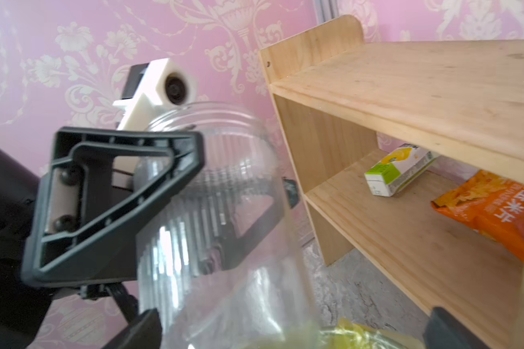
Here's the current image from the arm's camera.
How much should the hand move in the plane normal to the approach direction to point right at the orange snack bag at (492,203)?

10.0 in to the right; 4.0 in down.

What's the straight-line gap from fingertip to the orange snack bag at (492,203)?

14.0 in.

